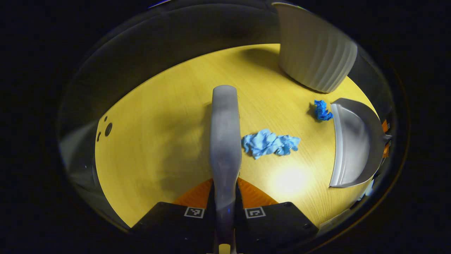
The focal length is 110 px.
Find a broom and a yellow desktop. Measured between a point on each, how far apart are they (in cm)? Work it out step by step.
Broom: pixel (225, 141), depth ≈ 12.6 cm
Yellow desktop: pixel (158, 141), depth ≈ 18.6 cm
Difference across the image ≈ 12.7 cm
Depth difference = 18.6 - 12.6 = 6.0 cm
Total distance = sqrt(difference across the image^2 + depth difference^2) = sqrt(12.7^2 + 6.0^2) = 14.0 cm
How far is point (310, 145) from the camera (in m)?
0.152
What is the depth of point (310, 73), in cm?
15.8
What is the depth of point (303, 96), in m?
0.196
